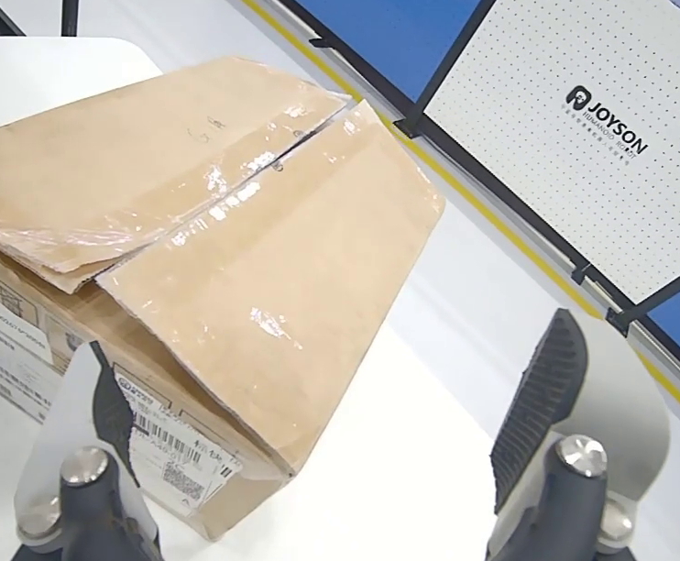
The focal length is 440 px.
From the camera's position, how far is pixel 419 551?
14.31 inches

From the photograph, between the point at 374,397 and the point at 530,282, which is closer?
the point at 374,397

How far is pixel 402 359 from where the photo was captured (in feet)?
1.602

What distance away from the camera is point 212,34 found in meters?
2.096

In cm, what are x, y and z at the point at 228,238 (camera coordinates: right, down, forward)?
(-6.1, -2.0, 23.9)

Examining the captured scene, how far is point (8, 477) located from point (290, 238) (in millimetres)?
234

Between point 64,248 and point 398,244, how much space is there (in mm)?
204

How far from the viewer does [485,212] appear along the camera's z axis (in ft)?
7.267

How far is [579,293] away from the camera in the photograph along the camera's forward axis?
2.154 metres

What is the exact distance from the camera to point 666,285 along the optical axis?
2.032 meters

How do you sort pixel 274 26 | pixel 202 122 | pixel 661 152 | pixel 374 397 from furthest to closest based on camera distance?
pixel 274 26
pixel 661 152
pixel 374 397
pixel 202 122

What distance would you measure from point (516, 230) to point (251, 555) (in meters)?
2.208

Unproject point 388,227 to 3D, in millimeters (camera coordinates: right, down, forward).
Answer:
(32, -35, 323)

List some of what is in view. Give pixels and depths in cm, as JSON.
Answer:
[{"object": "box", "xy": [164, 216], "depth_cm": 23.1}]

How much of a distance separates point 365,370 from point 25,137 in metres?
0.340

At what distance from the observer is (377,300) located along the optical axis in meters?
0.277

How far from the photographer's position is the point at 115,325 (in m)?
0.198

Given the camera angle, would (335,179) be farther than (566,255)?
No
